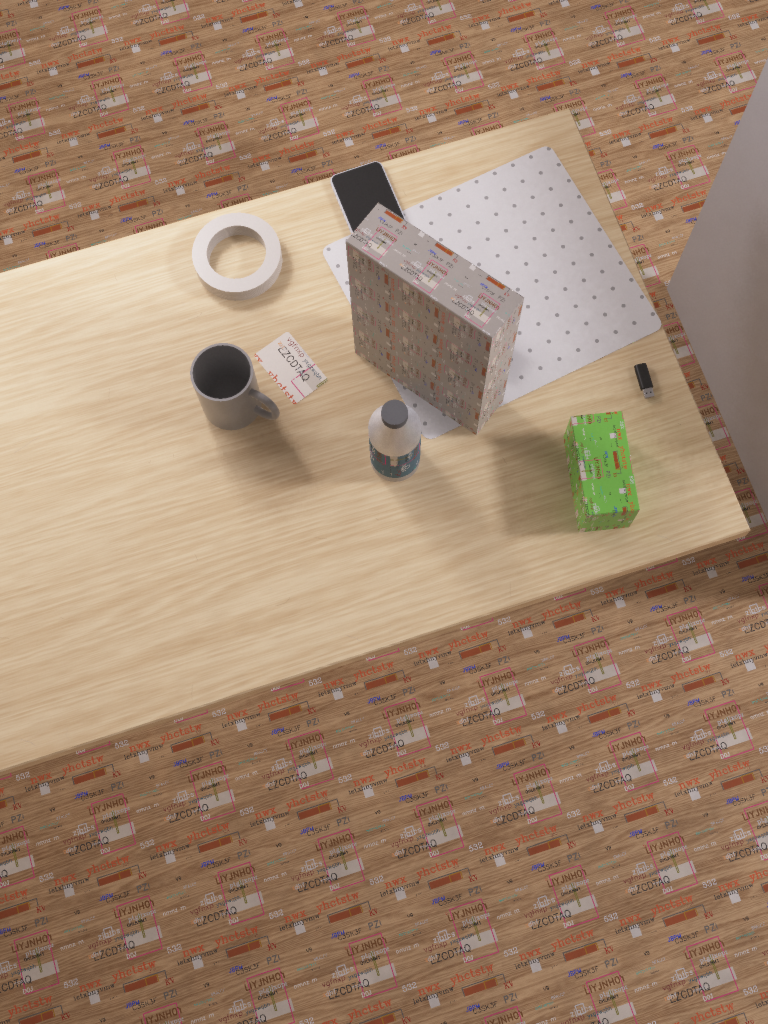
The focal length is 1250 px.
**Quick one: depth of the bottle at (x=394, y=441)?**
about 1.41m

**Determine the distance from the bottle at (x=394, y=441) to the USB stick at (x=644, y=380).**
about 0.35m

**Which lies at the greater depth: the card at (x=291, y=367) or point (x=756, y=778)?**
point (x=756, y=778)

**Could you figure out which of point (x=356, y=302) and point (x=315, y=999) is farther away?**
point (x=315, y=999)

